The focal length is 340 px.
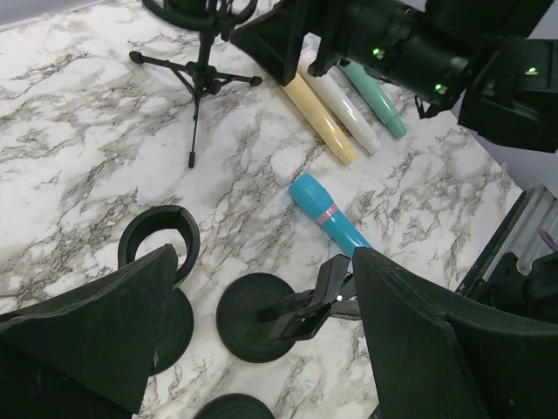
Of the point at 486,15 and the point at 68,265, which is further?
the point at 68,265

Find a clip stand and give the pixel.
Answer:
(301, 307)

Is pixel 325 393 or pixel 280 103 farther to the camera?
pixel 280 103

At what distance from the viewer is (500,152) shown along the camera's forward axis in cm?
71.3

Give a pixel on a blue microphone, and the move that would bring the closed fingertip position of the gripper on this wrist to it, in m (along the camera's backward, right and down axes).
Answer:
(329, 216), offset (-0.329, 0.073, -0.014)

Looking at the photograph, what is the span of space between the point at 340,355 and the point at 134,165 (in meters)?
0.371

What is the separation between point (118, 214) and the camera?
0.422 metres

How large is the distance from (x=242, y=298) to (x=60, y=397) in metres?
0.360

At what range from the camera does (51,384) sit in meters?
0.067

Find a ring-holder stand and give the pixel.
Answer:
(159, 241)

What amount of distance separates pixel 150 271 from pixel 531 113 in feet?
0.919

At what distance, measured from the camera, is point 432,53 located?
0.859 feet

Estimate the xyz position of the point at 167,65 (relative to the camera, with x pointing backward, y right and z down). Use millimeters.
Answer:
(-488, -163, -212)

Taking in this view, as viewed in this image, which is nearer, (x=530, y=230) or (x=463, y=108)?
(x=463, y=108)

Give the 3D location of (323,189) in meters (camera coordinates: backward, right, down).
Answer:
(-0.483, 0.060, -0.034)

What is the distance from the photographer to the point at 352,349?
46.0 cm

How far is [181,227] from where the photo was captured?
0.693 ft

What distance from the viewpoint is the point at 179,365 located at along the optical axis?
387 millimetres

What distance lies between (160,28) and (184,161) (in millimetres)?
240

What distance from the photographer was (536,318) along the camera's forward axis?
1.536 feet
